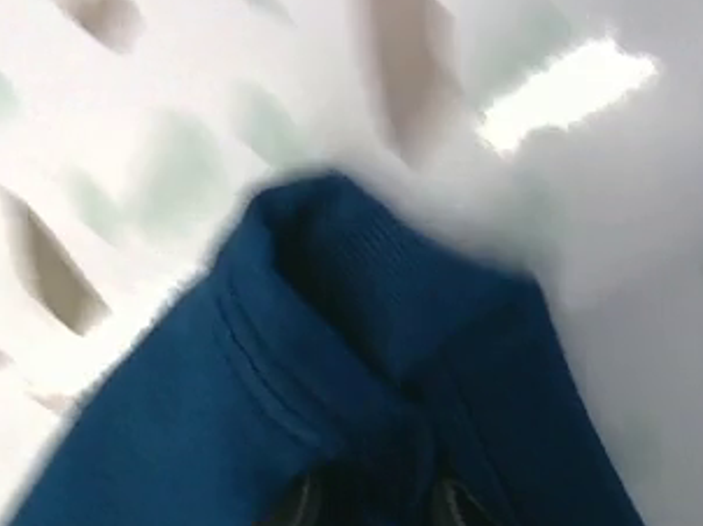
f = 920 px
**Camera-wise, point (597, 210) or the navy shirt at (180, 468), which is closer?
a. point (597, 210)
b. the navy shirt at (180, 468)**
a. point (597, 210)

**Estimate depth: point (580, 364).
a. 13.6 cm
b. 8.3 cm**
a. 13.6 cm

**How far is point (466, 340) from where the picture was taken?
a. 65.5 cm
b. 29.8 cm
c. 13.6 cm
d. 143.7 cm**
c. 13.6 cm

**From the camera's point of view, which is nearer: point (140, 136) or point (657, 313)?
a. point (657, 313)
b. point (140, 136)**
a. point (657, 313)

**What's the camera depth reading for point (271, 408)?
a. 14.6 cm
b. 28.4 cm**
a. 14.6 cm

